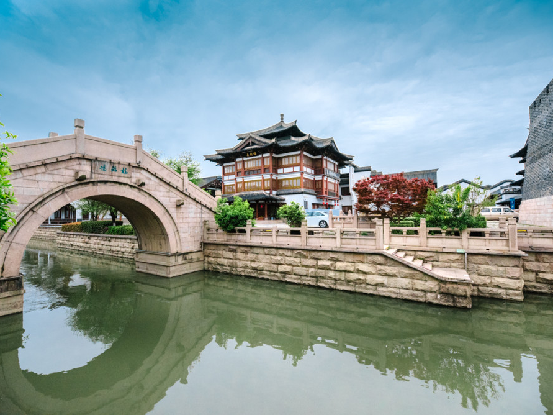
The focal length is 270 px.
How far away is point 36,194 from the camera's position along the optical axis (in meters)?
7.94

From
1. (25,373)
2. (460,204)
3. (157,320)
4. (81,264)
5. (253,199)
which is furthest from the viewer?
(253,199)

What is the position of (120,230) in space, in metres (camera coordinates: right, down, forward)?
(-10.81, 1.60, 18.37)

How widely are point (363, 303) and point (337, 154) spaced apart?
22802mm

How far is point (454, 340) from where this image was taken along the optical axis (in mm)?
6266

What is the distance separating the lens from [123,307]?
341 inches

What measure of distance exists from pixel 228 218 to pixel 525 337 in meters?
10.2

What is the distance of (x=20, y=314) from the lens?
759 cm

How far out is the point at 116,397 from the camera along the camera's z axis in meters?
4.49

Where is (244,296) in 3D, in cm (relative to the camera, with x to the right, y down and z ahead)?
(-118, 321, 976)

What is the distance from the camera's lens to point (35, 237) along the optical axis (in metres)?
30.3

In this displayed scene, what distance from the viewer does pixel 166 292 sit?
33.5 feet

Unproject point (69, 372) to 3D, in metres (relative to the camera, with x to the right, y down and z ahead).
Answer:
(-3.99, 3.17, 5.10)

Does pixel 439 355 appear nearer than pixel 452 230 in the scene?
Yes

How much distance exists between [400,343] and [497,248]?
4.92 metres

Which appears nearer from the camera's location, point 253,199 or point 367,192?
point 367,192

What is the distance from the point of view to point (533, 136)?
19228mm

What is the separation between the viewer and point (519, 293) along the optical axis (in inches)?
322

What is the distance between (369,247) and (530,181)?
1759cm

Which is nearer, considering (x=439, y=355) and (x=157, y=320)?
(x=439, y=355)

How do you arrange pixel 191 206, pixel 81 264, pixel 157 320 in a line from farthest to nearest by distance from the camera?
pixel 81 264 → pixel 191 206 → pixel 157 320

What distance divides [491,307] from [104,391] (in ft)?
32.3

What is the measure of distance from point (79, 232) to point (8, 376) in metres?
20.1
